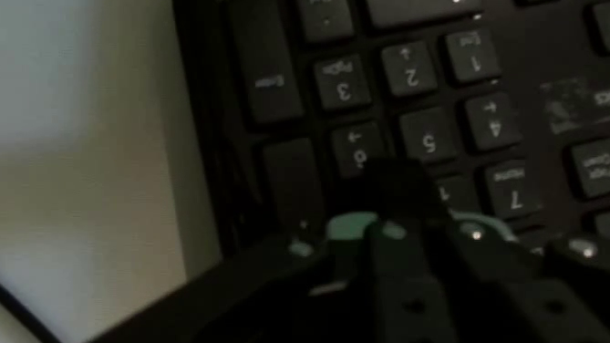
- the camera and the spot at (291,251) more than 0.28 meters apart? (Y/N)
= N
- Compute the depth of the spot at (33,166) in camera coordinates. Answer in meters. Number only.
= 0.181
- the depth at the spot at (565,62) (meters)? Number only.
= 0.192
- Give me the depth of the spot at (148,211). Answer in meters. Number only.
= 0.186
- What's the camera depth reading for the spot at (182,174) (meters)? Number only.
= 0.188
